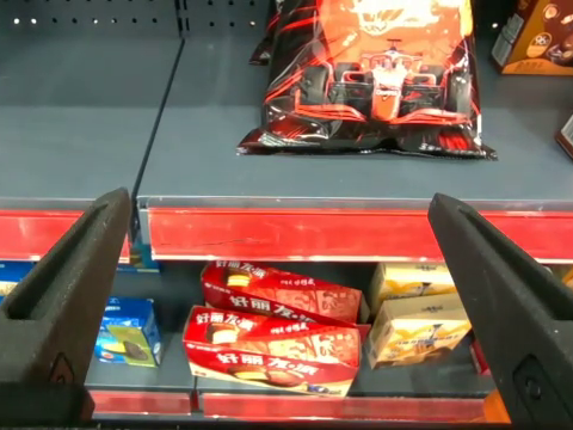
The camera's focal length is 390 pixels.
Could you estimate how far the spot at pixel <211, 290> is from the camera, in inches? Depth: 22.3 inches.
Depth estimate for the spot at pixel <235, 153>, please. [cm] Estimated at 32.3 centimeters.
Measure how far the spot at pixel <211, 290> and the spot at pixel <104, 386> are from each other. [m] My estimate is 0.220 meters.
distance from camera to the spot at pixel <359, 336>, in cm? I'd say 53.8 centimeters.
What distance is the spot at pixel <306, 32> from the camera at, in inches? The camera is 12.9 inches from the spot at pixel <306, 32>.
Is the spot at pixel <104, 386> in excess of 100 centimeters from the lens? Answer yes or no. No
